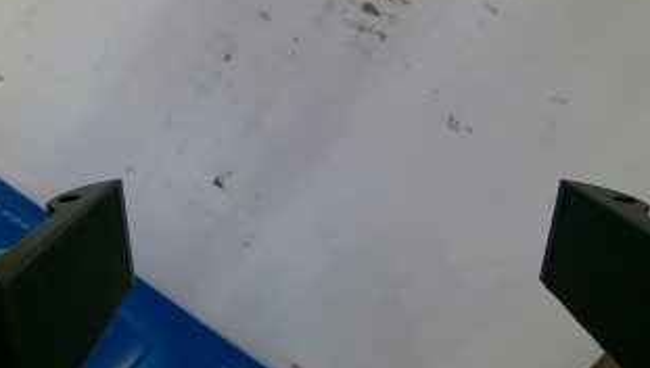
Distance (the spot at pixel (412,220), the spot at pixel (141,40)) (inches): 7.8
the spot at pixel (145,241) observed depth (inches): 11.4
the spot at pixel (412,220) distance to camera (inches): 11.1
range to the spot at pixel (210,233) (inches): 11.3
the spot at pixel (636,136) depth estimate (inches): 10.5
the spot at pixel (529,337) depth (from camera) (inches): 11.5
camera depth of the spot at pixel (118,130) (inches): 10.9
